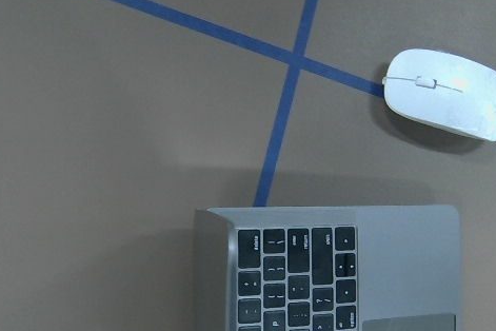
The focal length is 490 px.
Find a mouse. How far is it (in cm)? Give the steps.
Location: (442, 90)
Opposite edges: (437, 126), (459, 56)
Apparent size = sqrt((459 - 437)**2 + (126 - 56)**2) = 73 px
Physical size ~ 5.9 cm
Depth = focal length * physical size / apparent size = 490 * 5.9 / 73 = 39.6 cm
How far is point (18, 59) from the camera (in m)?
0.342
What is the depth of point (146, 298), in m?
0.352
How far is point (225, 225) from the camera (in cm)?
28.9
